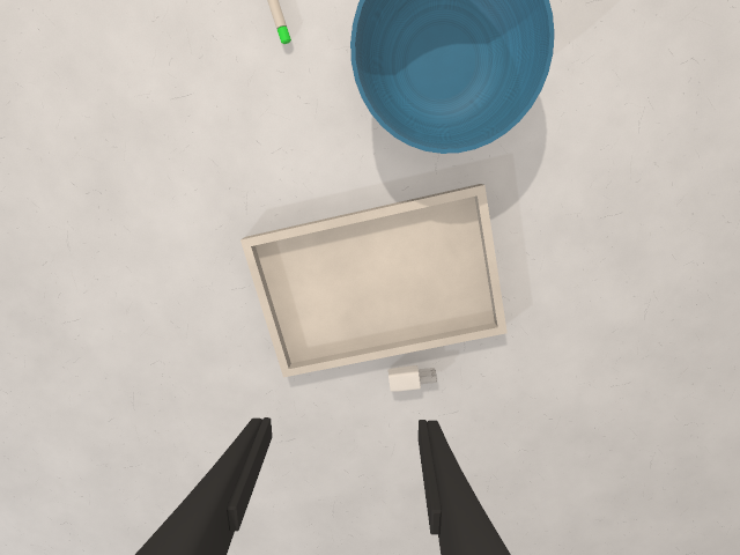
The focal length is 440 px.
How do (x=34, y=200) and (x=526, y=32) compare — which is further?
(x=34, y=200)

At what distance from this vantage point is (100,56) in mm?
328

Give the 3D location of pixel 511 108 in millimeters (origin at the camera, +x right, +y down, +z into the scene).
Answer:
(98, -117, 301)

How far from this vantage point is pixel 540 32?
282 mm

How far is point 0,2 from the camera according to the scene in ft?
1.047

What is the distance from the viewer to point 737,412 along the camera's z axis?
0.403 metres

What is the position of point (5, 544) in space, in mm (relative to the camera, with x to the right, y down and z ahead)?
(-387, 283, 462)

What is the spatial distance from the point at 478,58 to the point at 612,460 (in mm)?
384

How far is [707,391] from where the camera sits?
1.303ft

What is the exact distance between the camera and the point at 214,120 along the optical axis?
13.36 inches

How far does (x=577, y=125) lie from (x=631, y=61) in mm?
56

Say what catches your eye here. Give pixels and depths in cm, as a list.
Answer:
- plug (411, 377): 38.2 cm
- bowl (451, 67): 32.2 cm
- tray (379, 281): 37.0 cm

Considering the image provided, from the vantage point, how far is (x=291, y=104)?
33.5 centimetres

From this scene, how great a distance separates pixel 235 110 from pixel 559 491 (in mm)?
459

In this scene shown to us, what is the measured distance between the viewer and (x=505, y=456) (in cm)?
42.1

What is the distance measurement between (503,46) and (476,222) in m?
0.128

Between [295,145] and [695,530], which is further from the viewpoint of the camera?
[695,530]

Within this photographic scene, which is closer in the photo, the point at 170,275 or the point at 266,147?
the point at 266,147
